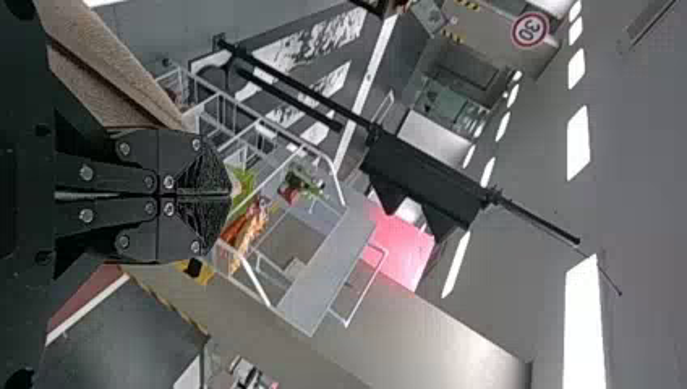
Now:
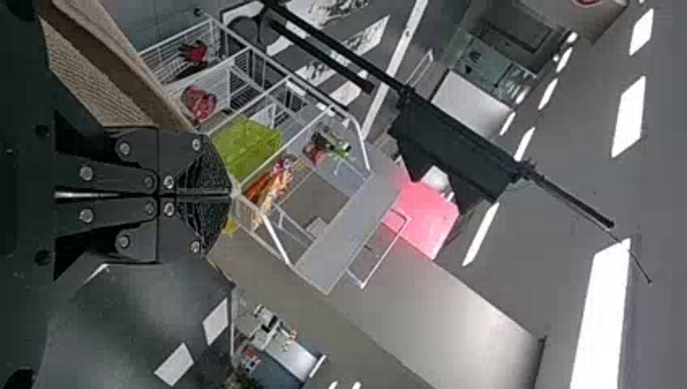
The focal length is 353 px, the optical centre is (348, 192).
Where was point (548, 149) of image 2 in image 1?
[509, 177]
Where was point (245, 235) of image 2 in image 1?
[222, 281]
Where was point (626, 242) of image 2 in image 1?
[593, 257]
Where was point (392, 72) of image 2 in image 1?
[358, 112]
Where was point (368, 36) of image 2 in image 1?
[332, 80]
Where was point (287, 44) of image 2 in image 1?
[255, 90]
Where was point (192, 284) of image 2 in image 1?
[160, 343]
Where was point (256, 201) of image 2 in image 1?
[234, 244]
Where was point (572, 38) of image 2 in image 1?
[517, 76]
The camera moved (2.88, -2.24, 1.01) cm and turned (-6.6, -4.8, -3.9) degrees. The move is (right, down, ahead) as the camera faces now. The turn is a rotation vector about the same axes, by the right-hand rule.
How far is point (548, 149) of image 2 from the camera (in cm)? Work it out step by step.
In image 1: (509, 177)
Lens distortion: small
Corrected for the turn = (509, 177) rotated by (6.6, 4.8, 3.9) degrees = (550, 147)
Parallax in x = 550 - 548 = 2 px, too small to triangulate
Estimated depth ~ 503.1 cm
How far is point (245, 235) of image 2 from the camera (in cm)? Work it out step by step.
In image 1: (222, 281)
Lens distortion: small
Corrected for the turn = (222, 281) rotated by (6.6, 4.8, 3.9) degrees = (253, 230)
Parallax in x = 253 - 245 = 8 px, too small to triangulate
Estimated depth ~ 201.1 cm
